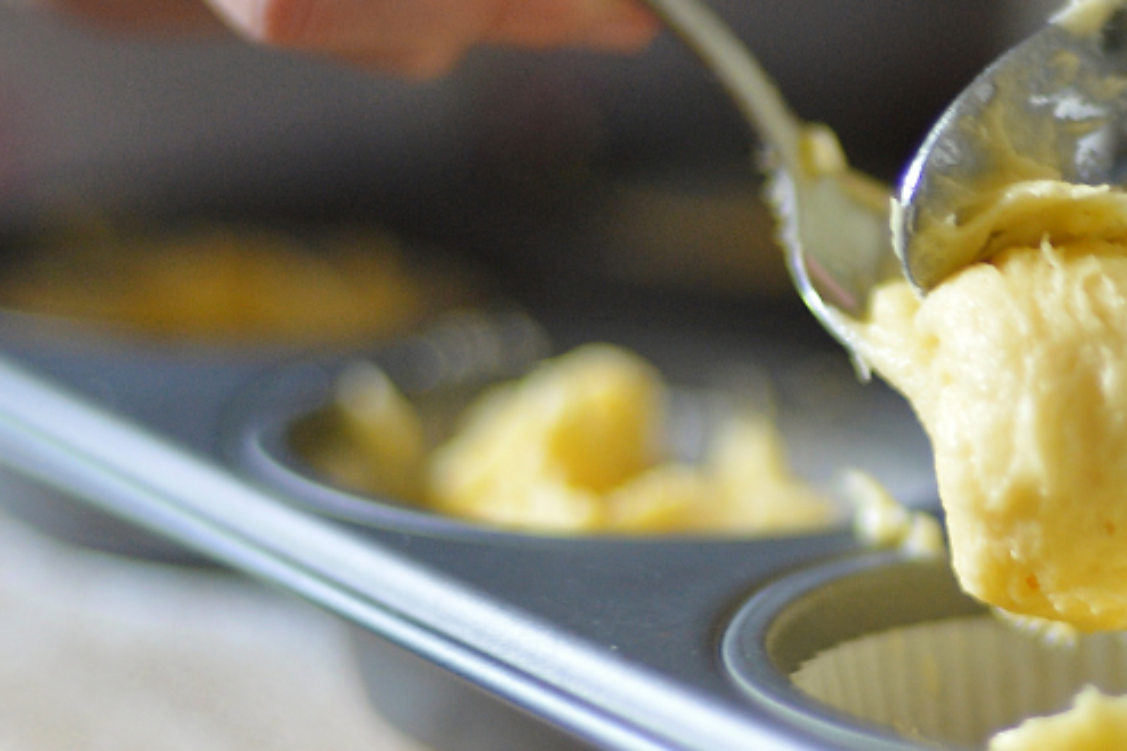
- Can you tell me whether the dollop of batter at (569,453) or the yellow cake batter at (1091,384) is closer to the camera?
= yellow cake batter
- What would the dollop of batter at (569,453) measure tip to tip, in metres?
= 0.045
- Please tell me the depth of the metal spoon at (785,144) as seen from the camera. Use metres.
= 0.342
